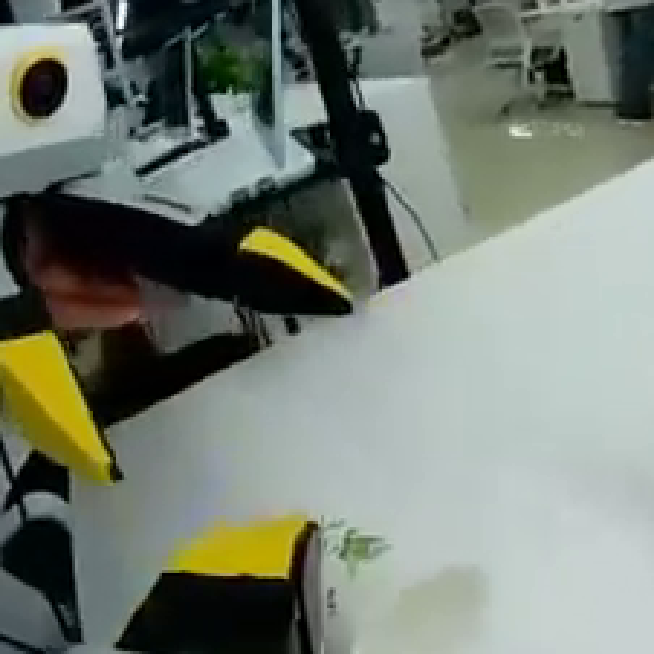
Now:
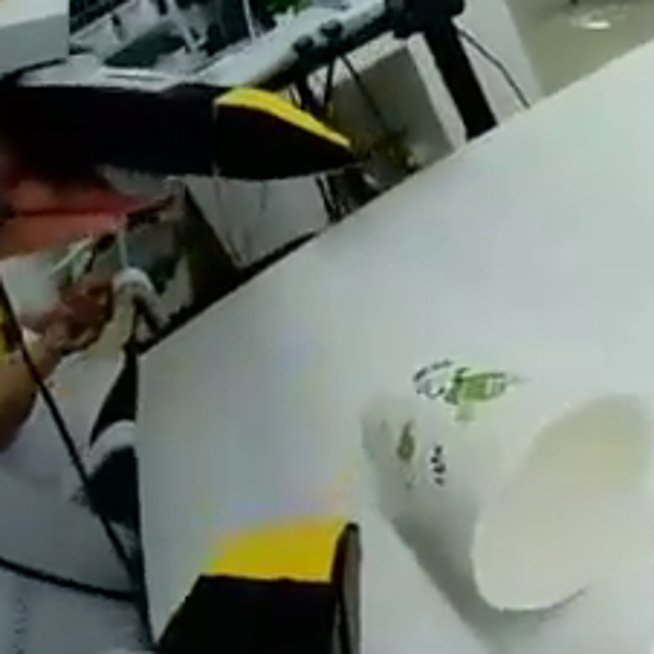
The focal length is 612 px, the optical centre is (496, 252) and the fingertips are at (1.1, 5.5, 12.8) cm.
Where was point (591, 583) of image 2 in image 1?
out of view
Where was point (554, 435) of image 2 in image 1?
[412, 594]
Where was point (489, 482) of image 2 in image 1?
[365, 620]
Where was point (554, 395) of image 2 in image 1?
[414, 562]
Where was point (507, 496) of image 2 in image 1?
[378, 631]
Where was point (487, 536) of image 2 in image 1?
out of view
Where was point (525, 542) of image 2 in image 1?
out of view
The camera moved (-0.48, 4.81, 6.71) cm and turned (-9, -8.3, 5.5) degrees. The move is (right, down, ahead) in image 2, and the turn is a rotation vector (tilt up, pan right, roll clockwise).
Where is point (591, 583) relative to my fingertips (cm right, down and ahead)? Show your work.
Same point in image 1: out of view, so can't triangulate
Depth by eye ≈ 17.2 cm
Right of the camera ≈ 3.0 cm
Down from the camera ≈ 10.5 cm
Offset = (right, down, depth) - fingertips = (3.0, 10.5, 17.2) - (1.1, 5.5, 12.8) = (1.9, 5.0, 4.4) cm
Between the fingers? no
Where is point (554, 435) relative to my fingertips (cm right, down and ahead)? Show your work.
Same point in image 1: (412, 594)
Lens distortion: too large to triangulate
Depth by eye ≈ 15.5 cm
Right of the camera ≈ 1.5 cm
Down from the camera ≈ 4.8 cm
Offset = (right, down, depth) - fingertips = (1.5, 4.8, 15.5) - (1.1, 5.5, 12.8) = (0.4, -0.7, 2.7) cm
Between the fingers? no
